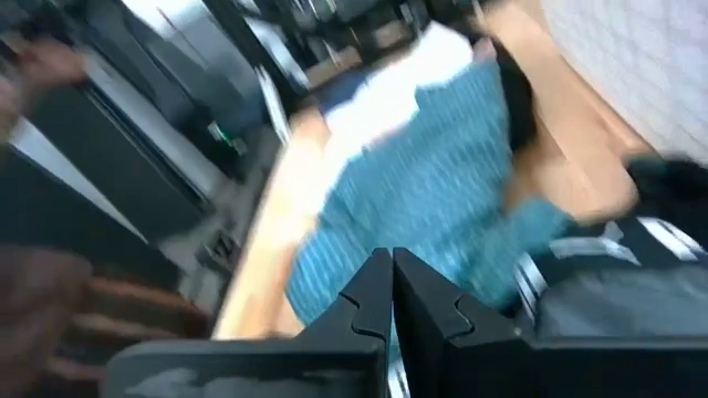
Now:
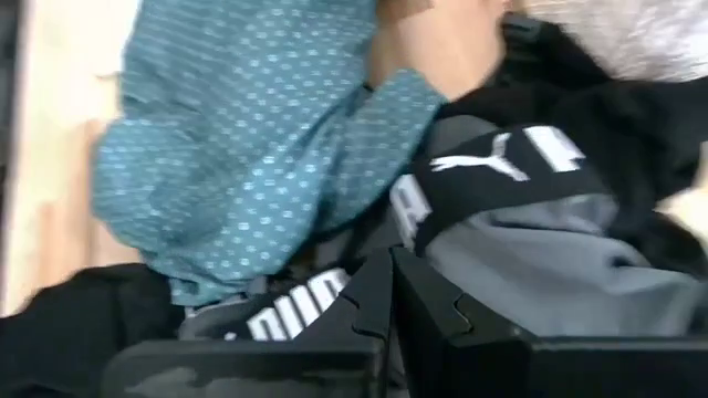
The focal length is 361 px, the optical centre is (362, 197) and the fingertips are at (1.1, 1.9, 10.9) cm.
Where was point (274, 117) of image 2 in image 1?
[425, 223]
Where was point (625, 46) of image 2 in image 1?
out of view
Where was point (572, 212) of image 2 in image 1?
[685, 282]
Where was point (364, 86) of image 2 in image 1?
[499, 211]
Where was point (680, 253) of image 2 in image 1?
out of view
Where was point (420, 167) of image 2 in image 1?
[540, 257]
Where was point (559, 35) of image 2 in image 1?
[689, 164]
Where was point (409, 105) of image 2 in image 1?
[536, 221]
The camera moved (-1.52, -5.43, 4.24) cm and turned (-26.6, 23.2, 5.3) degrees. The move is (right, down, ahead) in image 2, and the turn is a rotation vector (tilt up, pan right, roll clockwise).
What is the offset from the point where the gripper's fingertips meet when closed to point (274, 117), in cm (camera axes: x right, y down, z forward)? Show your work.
Same point in image 1: (425, 223)
Lens distortion: small
With the camera's turn undone = (425, 223) rotated by (26.6, -23.2, -5.3) degrees = (267, 45)
Disparity in y = 45 − 117 = -72 px
Pixels from centre = 45 − 197 = -152 px
Depth = (focal length × move down − pixels from centre × move ahead) ÷ disparity = (361 × (-5.43) − (-152) × 4.24) ÷ (-72) = (-1960.23 − (-644.48)) ÷ (-72) = -1315.75 ÷ (-72) = 18.3 cm
Right of the camera = (x − centre x) × depth ÷ focal length = (274 − 362) × 18.3 ÷ 361 = -4.5 cm
Down from the camera = (y − centre y) × depth ÷ focal length = (117 − 197) × 18.3 ÷ 361 = -4.1 cm
From the fingertips = (right, down, depth) − fingertips = (-4.5, -4.1, 18.3) − (1.1, 1.9, 10.9) = (-5.6, -6.0, 7.4) cm
Between the fingers? no
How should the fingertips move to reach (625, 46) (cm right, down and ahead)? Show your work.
Same point in image 1: out of view, so can't triangulate
Estimated depth ≈ 16.0 cm
Right of the camera ≈ 11.8 cm
Down from the camera ≈ -6.8 cm
From the fingertips = (right, down, depth) − fingertips = (11.8, -6.8, 16.0) − (1.1, 1.9, 10.9) = (10.7, -8.7, 5.1) cm
Between the fingers? no
